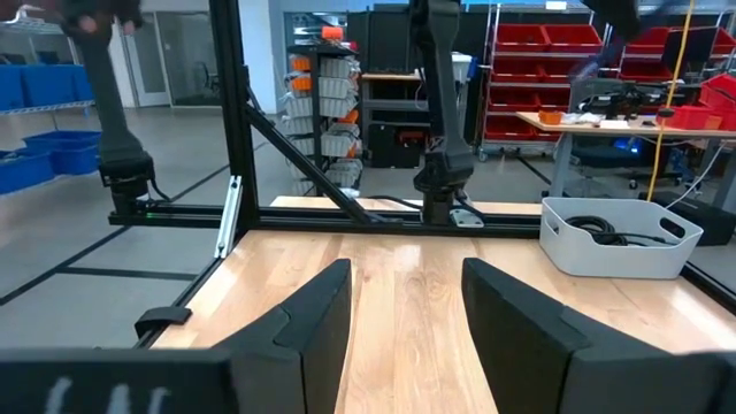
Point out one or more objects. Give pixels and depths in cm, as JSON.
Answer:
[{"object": "bin", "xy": [620, 235], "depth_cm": 56.6}]

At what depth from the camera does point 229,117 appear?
0.622 meters

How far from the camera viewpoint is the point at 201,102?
522.5 cm

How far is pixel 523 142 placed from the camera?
3772mm

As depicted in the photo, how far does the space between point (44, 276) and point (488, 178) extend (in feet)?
10.751

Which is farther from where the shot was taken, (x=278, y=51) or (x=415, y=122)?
(x=278, y=51)

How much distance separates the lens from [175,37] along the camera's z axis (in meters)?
4.942

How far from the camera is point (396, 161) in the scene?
3.711 metres

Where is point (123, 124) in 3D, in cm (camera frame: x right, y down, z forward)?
(-42.8, -14.5, 64.1)

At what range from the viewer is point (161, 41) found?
4.952 meters

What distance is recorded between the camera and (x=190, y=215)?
717 millimetres

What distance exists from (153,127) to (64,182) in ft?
6.160

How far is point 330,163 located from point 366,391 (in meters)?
2.474

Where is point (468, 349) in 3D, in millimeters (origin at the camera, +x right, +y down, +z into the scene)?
(111, 158, 413)

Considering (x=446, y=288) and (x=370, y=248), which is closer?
(x=446, y=288)

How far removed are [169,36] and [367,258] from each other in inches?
221.42

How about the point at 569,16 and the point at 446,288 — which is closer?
the point at 446,288

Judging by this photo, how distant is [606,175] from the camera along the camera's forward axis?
123.70 inches
